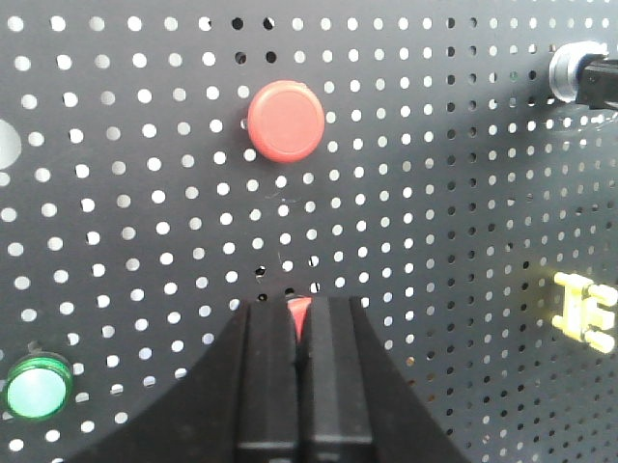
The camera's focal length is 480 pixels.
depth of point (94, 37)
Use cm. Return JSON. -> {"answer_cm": 21}
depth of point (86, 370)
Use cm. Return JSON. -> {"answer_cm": 24}
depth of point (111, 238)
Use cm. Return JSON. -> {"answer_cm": 23}
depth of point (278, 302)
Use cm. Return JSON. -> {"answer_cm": 11}
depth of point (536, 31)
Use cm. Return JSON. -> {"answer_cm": 31}
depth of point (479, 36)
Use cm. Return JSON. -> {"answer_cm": 29}
